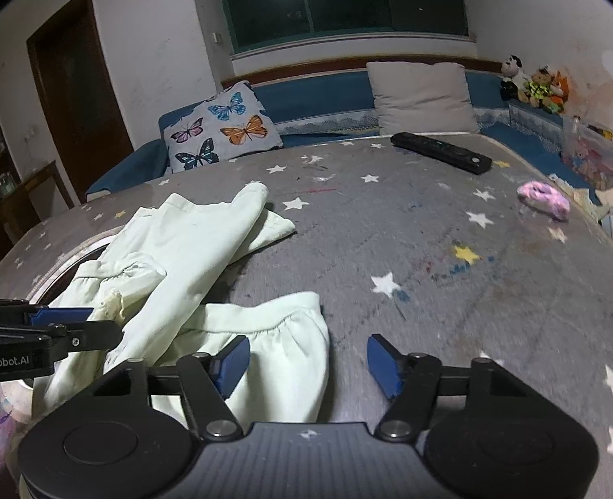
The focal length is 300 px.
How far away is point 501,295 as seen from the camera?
0.569 ft

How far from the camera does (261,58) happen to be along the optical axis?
2.03m

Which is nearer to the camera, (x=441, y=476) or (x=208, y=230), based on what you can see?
(x=441, y=476)

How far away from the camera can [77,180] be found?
82.45 inches

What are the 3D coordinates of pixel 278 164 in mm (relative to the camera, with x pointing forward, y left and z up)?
(438, 42, 129)

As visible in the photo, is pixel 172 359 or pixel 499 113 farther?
pixel 499 113

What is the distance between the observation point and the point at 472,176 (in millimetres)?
319

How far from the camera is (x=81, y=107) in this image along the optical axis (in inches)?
68.29

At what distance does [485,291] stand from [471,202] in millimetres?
131

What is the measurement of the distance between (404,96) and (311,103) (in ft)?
1.78

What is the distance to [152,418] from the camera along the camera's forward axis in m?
0.05

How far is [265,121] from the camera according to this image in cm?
151.8

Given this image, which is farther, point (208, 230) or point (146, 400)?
point (208, 230)

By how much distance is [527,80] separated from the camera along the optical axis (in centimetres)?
122.6

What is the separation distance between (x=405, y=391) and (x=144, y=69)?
229.6cm

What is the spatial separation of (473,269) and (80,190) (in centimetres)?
303.1

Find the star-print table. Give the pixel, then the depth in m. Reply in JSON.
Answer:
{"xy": [428, 232], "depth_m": 0.245}

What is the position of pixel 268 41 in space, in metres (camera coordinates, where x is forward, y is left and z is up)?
(2.067, 0.327, 1.788)
